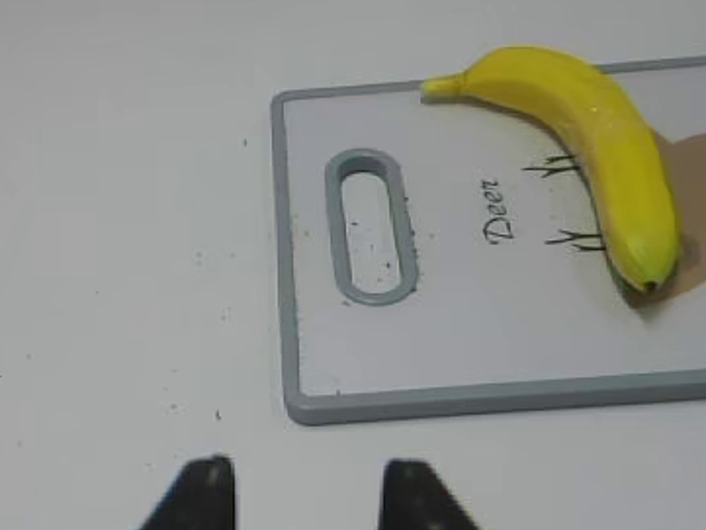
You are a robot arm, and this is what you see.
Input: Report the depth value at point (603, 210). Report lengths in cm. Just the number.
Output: 45.8
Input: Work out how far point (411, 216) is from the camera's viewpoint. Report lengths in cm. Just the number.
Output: 48.7
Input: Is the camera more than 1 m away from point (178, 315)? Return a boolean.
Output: false
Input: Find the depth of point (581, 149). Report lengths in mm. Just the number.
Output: 491
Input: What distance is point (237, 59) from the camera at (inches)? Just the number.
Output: 23.3
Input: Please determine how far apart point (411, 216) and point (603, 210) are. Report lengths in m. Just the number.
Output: 0.091
